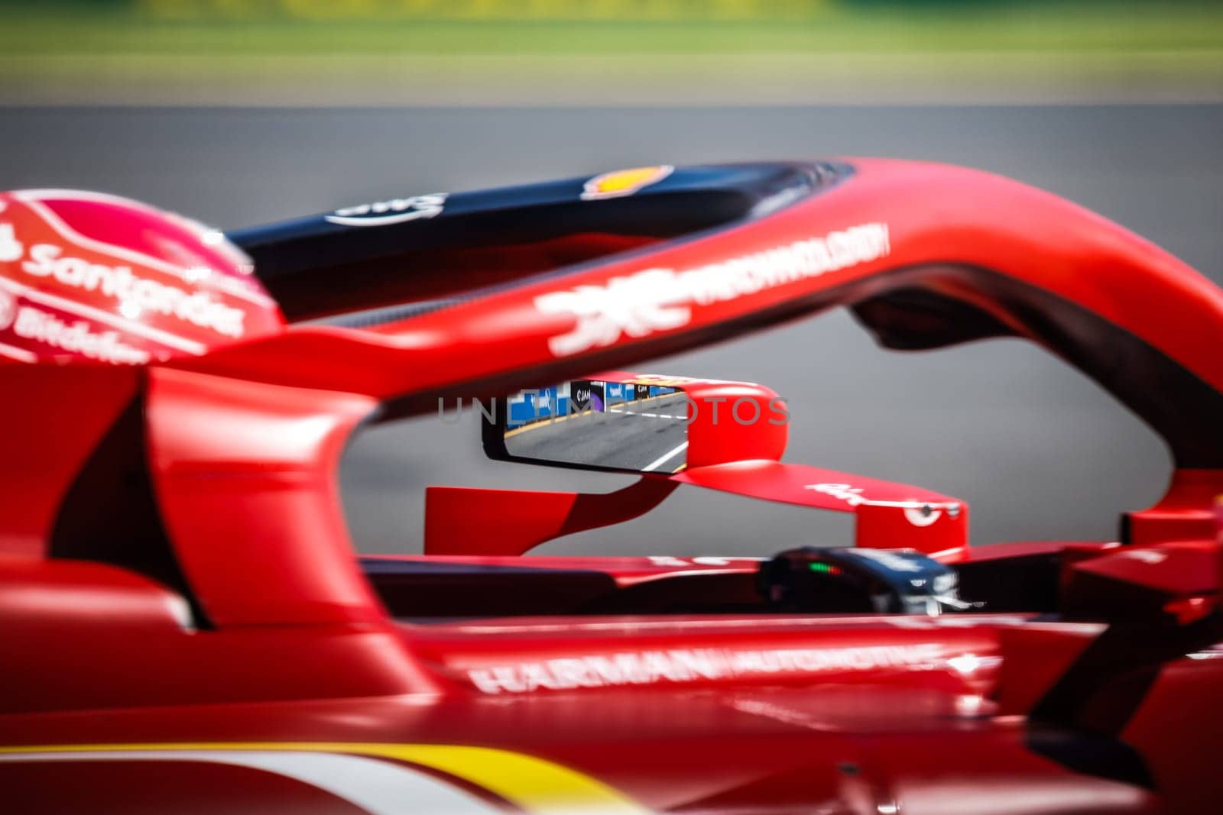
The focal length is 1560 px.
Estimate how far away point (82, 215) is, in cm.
115.0
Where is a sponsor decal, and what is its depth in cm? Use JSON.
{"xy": [691, 665], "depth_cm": 114.7}
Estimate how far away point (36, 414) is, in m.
1.051
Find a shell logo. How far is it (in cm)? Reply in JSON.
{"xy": [624, 181], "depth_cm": 135.3}
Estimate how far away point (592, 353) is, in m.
1.119
